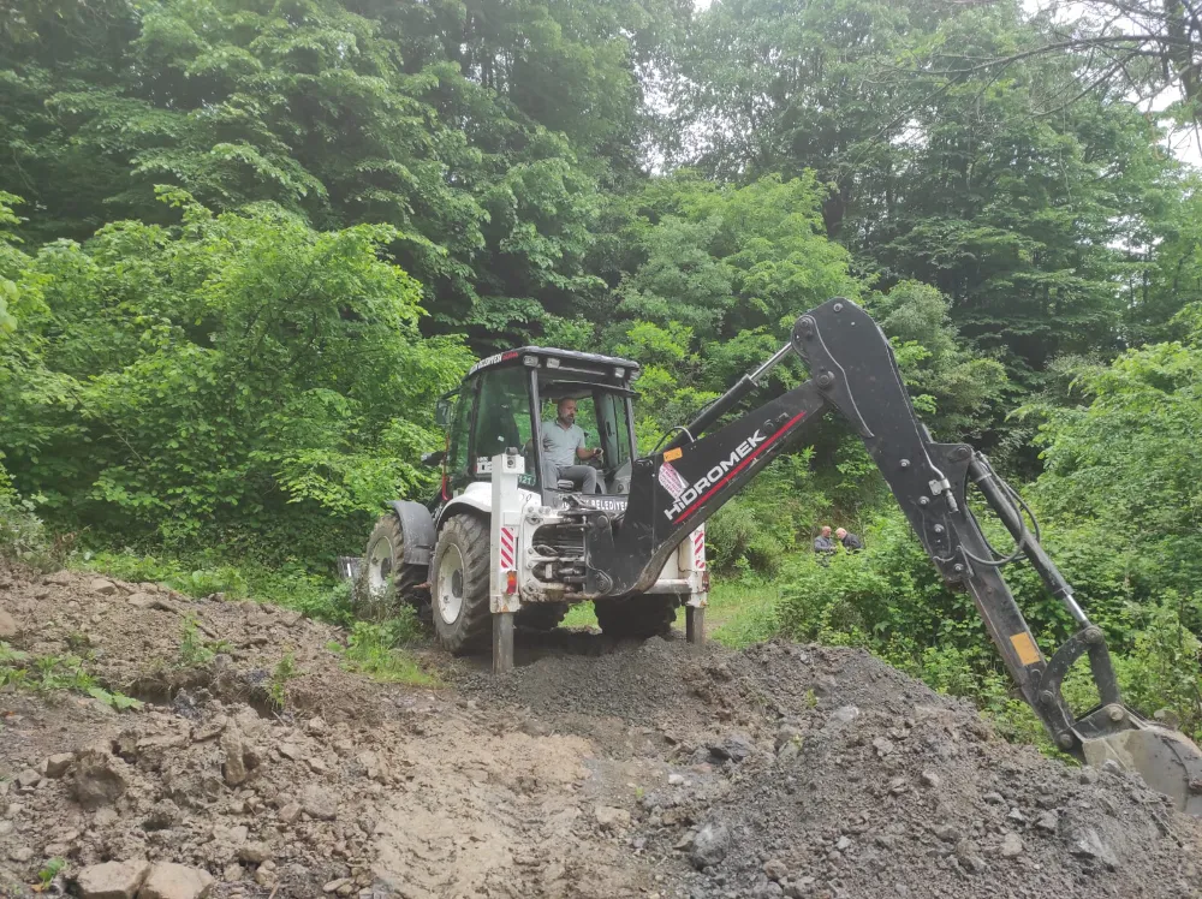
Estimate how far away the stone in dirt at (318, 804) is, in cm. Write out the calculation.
Edges: (301, 802), (339, 802)
Actual size ≈ 14.8 cm
Size in pixels = 339 − 301 = 38 px
Focal length ≈ 830 px
Depth = focal length × actual size ÷ size in pixels = 830 × 14.8 ÷ 38 = 323.3 cm
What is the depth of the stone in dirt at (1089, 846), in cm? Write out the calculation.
Edges: (1068, 843), (1118, 863)
Actual size ≈ 17.7 cm
Size in pixels = √((1118 − 1068)² + (863 − 843)²) = 54 px
Depth = focal length × actual size ÷ size in pixels = 830 × 17.7 ÷ 54 = 272.1 cm
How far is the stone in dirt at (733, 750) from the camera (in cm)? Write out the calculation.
Edges: (707, 749), (754, 748)
Actual size ≈ 24.1 cm
Size in pixels = √((754 − 707)² + (749 − 748)²) = 47 px
Depth = focal length × actual size ÷ size in pixels = 830 × 24.1 ÷ 47 = 425.6 cm
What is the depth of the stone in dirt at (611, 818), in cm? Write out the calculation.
Edges: (594, 816), (630, 819)
Actual size ≈ 15.8 cm
Size in pixels = √((630 − 594)² + (819 − 816)²) = 36 px
Depth = focal length × actual size ÷ size in pixels = 830 × 15.8 ÷ 36 = 364.3 cm
